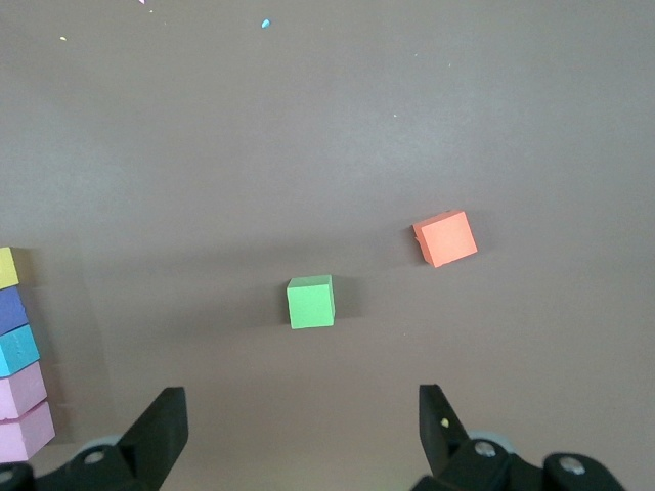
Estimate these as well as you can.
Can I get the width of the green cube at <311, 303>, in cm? 6.4 cm
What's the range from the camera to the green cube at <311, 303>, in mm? 549 mm
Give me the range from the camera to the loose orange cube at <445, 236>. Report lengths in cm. 53.0 cm
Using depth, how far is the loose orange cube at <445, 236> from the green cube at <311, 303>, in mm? 203 mm
